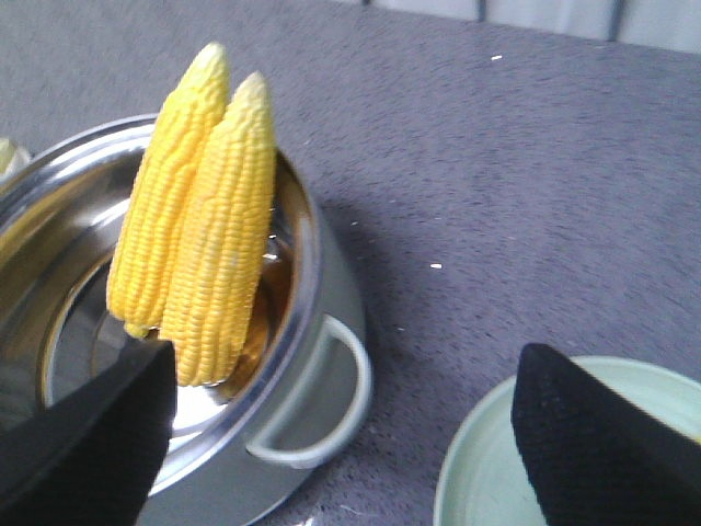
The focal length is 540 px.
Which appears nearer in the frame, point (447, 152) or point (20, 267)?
point (20, 267)

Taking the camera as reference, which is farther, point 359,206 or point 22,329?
point 359,206

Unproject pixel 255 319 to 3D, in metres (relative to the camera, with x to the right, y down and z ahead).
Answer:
(-0.065, 0.049, 0.354)

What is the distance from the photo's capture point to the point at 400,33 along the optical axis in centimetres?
57.3

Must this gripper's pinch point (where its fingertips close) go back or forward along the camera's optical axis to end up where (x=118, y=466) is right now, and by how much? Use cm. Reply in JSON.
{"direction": "back", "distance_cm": 2.8}

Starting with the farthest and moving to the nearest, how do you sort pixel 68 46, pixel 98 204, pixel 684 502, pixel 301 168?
pixel 68 46
pixel 301 168
pixel 98 204
pixel 684 502

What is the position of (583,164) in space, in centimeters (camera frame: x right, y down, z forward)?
(18.2, -6.4, 44.2)

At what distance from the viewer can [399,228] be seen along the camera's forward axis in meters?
0.439

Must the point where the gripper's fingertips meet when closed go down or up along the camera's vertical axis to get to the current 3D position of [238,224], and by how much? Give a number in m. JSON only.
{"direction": "up", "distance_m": 0.041}

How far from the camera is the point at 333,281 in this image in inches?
11.31

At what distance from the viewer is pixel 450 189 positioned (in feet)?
1.482

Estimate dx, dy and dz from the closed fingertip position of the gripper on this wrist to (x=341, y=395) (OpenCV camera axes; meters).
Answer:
(-0.008, 0.052, 0.177)

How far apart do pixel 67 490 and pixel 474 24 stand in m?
0.569

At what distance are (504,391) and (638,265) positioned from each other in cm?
14.3

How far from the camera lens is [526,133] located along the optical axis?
470 millimetres

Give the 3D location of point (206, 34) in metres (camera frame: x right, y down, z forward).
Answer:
(-0.173, -0.243, 0.634)

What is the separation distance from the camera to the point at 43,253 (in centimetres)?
36.2

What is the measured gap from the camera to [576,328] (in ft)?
1.209

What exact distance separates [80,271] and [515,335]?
0.305m

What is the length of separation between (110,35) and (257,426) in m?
0.600

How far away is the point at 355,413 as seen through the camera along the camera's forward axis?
0.796ft

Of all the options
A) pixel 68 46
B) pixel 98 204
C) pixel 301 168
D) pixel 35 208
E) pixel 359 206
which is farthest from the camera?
pixel 68 46

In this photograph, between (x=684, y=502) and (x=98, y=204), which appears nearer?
(x=684, y=502)

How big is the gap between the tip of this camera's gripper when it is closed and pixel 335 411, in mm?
190

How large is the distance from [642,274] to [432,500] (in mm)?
209

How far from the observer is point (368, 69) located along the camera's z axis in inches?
21.67

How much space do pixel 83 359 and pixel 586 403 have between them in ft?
1.186
